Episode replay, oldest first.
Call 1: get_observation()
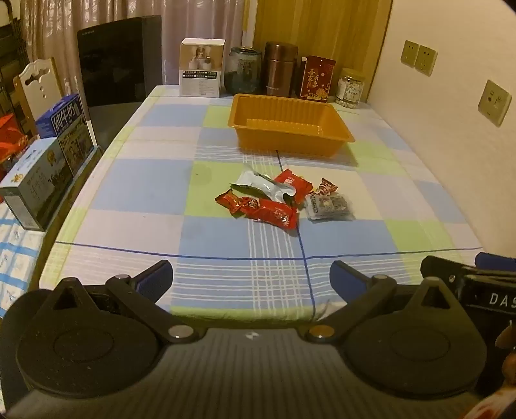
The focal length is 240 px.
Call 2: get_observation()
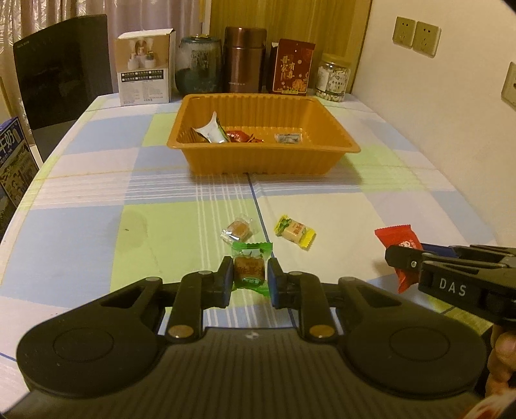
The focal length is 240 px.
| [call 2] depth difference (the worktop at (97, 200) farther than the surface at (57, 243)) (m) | 0.060 |
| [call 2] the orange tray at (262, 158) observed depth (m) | 0.329 |
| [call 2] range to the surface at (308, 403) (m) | 0.036 |
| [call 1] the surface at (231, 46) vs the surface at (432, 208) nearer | surface at (432, 208) |
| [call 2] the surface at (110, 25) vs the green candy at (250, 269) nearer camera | green candy at (250, 269) |
